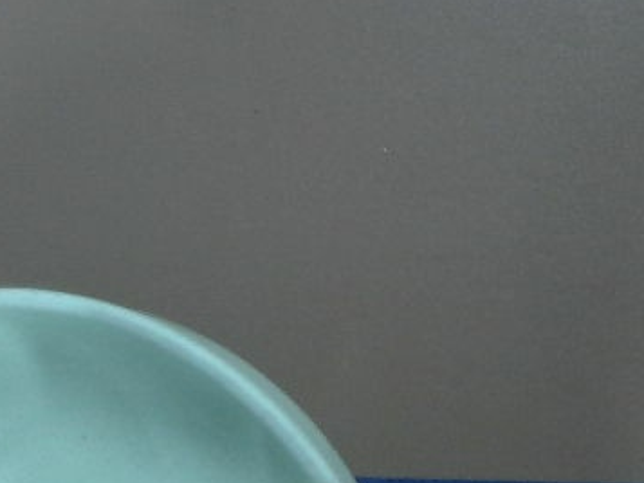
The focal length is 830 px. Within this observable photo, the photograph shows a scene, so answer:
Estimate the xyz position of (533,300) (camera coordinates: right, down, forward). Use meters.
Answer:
(0.068, 0.019, 0.270)

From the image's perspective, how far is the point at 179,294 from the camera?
0.298 metres

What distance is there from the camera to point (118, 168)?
30.4cm

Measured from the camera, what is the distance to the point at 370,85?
11.13 inches

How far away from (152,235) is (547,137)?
0.465 feet

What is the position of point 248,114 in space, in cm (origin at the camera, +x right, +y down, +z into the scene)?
(-2.6, -4.5, 29.3)

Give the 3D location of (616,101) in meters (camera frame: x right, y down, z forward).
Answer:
(0.094, -0.045, 0.264)

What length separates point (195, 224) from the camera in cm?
29.7

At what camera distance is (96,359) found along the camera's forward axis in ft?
0.637

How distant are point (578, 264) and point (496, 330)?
34 mm

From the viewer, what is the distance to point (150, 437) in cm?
19.7

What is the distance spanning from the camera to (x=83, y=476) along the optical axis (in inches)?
7.86

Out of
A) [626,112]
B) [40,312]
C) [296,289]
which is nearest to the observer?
[40,312]

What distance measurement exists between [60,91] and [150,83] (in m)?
0.036

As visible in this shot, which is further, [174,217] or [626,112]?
[174,217]

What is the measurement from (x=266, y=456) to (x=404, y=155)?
0.124 metres

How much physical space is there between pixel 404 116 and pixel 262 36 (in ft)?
0.194

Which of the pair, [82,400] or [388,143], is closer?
[82,400]

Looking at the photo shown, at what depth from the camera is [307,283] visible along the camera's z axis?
0.288 m

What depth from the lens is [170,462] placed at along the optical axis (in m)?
0.197

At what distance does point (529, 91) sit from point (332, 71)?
0.067 meters

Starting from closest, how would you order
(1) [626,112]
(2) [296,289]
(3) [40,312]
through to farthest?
(3) [40,312], (1) [626,112], (2) [296,289]
